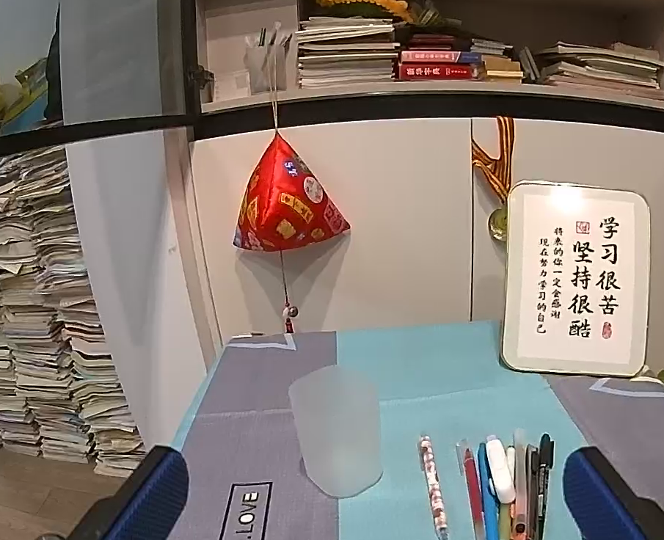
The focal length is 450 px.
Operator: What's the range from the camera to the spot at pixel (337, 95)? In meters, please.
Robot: around 0.773 metres
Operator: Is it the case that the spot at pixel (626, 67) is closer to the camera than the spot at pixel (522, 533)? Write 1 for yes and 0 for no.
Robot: 0
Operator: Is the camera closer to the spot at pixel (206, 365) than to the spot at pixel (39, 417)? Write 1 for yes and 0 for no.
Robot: 1
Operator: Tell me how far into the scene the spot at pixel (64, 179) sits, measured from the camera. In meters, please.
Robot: around 0.839 metres
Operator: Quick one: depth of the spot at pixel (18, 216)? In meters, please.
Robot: around 0.907 metres
